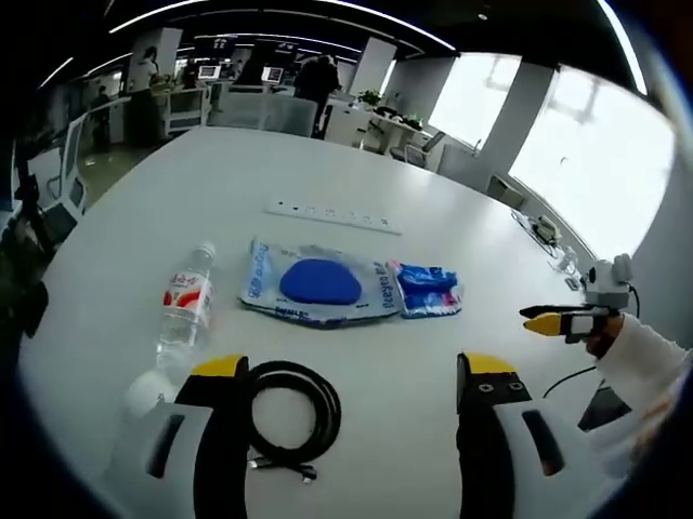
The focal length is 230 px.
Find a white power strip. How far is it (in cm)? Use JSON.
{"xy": [279, 205], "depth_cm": 42.7}
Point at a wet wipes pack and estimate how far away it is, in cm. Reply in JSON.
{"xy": [314, 285], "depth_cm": 29.7}
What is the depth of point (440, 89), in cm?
336.3
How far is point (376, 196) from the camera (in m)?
0.594
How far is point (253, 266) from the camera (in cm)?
27.2
